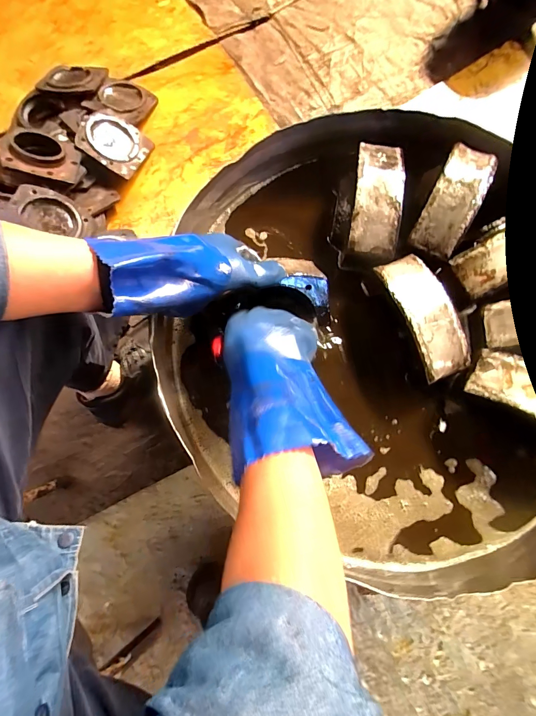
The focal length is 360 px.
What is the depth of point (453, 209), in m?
0.466
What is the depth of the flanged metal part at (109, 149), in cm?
98.1
